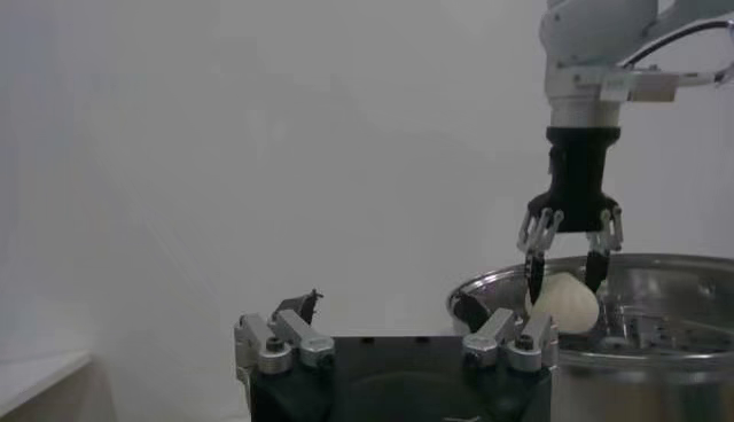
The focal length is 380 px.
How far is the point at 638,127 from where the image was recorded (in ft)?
2.140

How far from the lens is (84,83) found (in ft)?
2.009

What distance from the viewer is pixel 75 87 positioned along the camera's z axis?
24.12 inches

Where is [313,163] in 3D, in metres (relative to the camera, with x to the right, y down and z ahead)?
(-0.094, -0.083, 0.643)

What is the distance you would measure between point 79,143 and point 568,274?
2.478ft

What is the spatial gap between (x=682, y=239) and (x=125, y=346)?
1027mm

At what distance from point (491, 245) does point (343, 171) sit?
0.293 metres

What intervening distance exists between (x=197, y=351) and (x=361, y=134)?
1.588 ft

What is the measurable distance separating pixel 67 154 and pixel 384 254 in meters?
0.560

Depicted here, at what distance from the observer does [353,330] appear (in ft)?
2.241

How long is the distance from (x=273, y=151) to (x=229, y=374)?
0.409 m

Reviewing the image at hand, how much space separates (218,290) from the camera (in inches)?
26.08

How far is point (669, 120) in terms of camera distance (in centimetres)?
65.3

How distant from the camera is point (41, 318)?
25.68 inches

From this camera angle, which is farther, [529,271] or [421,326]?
[421,326]

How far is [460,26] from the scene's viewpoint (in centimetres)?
62.0

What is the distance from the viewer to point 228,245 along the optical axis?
654mm

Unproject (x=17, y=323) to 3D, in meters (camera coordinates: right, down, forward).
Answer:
(-0.611, 0.194, 0.651)

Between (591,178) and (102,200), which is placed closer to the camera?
(591,178)

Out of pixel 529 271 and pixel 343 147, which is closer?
pixel 529 271

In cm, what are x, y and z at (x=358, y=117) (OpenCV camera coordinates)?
(-1.8, -16.0, 63.6)
